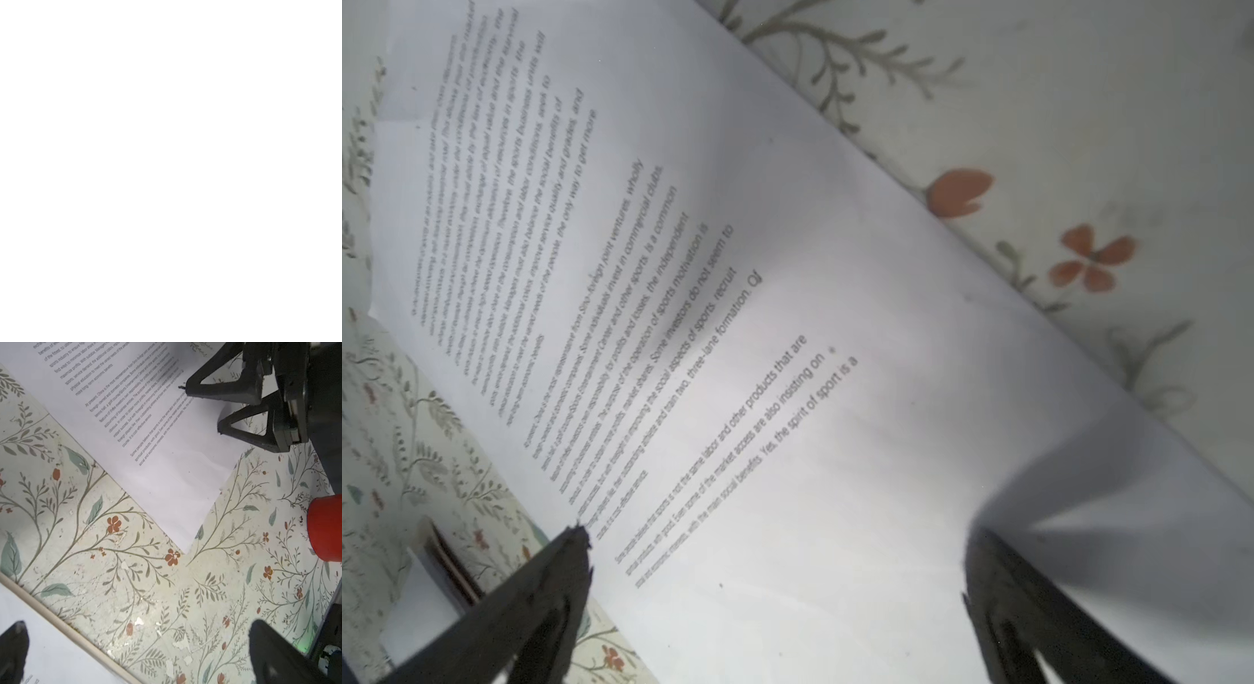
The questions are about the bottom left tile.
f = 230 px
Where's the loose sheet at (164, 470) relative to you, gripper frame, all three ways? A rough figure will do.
Right: 33 millimetres, then up: 5 millimetres, then forward: 184 millimetres
